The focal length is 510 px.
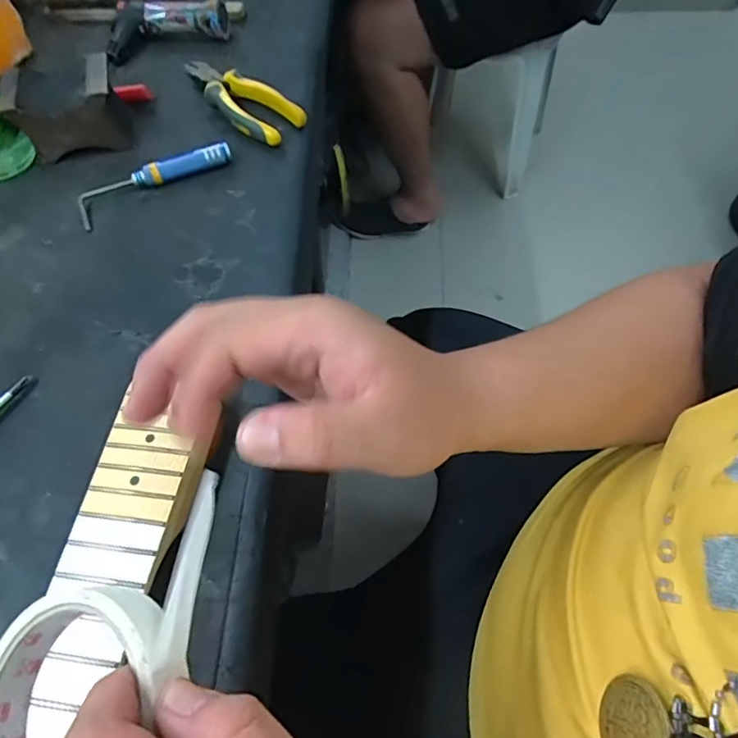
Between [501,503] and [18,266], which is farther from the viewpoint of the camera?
[501,503]

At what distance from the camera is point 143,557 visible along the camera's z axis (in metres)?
0.285

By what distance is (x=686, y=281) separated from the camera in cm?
35.0

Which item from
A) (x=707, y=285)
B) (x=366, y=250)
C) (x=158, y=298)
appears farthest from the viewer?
(x=366, y=250)

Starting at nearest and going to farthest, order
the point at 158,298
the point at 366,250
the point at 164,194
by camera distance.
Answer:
1. the point at 158,298
2. the point at 164,194
3. the point at 366,250

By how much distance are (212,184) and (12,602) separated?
1.170 feet

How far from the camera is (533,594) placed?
0.332 meters

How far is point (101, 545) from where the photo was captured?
0.948ft

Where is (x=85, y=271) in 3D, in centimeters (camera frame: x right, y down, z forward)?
(-23.4, -8.0, 42.0)

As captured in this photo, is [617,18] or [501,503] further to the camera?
[617,18]

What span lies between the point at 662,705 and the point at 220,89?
0.573m

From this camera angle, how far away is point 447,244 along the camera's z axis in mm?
1449

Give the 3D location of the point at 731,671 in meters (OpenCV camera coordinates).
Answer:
(0.151, 0.126, 0.211)

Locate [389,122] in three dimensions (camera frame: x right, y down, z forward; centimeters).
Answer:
(4.5, -54.7, 113.0)

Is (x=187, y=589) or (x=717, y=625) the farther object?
(x=717, y=625)

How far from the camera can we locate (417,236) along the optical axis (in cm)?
141.1

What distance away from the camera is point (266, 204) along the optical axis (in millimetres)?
448

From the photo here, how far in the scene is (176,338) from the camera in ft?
0.717

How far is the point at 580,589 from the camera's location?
0.304m

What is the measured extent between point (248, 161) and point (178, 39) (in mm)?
215

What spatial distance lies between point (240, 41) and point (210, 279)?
0.344m

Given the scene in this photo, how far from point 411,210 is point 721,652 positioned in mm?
1259

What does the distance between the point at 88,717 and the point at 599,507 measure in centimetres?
29.1
